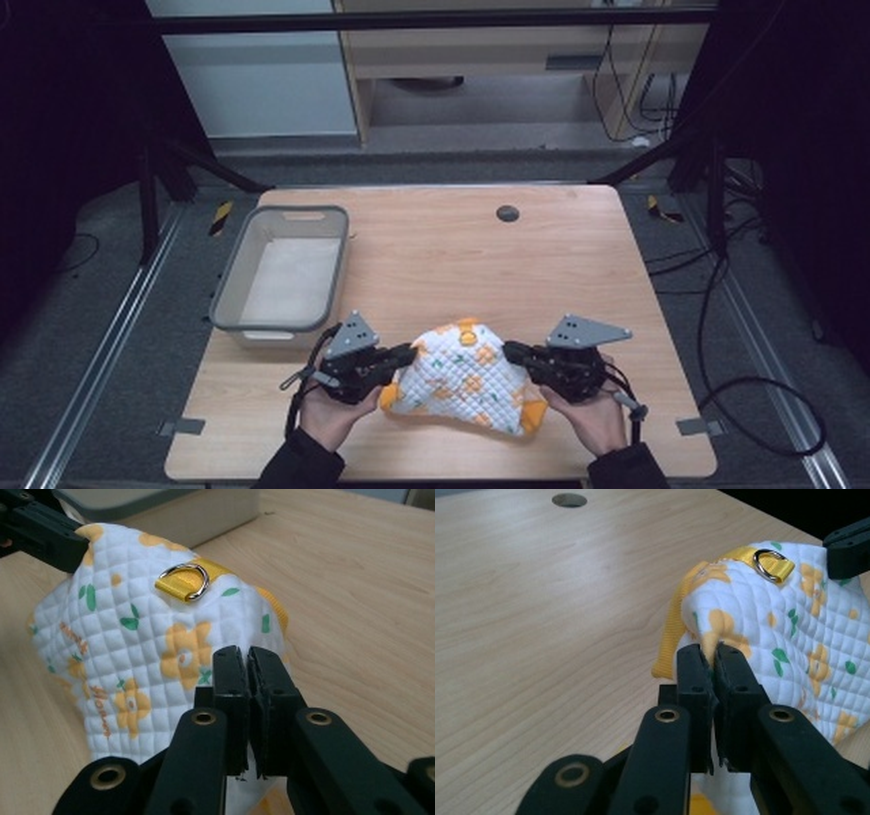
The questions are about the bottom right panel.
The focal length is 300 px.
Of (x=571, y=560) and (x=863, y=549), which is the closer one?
(x=863, y=549)

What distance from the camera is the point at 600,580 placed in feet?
1.073

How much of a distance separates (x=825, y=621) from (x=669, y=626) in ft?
0.321

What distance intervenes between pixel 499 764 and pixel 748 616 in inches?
7.06

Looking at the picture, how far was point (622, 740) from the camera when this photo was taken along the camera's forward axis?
212mm

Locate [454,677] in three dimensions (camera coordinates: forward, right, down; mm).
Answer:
(237, -150, 19)

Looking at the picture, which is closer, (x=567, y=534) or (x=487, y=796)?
(x=487, y=796)

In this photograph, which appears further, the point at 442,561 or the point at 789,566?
the point at 442,561

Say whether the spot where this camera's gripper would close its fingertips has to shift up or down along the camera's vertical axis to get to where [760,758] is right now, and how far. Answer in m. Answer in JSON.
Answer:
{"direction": "down", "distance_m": 0.019}

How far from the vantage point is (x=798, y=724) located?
64 millimetres

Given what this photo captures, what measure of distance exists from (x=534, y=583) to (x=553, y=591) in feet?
0.078

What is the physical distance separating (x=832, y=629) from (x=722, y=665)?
127 mm

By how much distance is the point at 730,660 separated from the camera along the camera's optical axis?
0.092 m

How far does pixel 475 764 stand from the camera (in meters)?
0.196

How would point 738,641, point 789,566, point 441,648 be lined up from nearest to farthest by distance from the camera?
1. point 738,641
2. point 789,566
3. point 441,648

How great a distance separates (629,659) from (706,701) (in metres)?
0.187

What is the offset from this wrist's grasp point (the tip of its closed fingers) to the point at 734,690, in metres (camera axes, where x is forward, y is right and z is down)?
(-0.037, 0.002, 0.003)

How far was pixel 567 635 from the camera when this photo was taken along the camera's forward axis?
27.2 centimetres

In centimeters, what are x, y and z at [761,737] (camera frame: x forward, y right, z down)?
(6.6, 2.5, 2.0)

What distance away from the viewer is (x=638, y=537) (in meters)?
0.393

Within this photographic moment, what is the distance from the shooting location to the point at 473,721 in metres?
0.214

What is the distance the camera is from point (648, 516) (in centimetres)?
43.3

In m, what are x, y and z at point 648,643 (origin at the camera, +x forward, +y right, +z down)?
(0.273, -0.003, -0.008)

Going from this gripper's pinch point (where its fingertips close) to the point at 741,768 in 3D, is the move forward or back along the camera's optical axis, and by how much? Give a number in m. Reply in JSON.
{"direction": "back", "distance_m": 0.033}

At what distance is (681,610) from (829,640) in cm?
10.4

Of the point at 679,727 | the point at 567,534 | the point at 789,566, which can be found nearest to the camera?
the point at 679,727

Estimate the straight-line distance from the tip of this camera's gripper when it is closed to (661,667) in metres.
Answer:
0.067
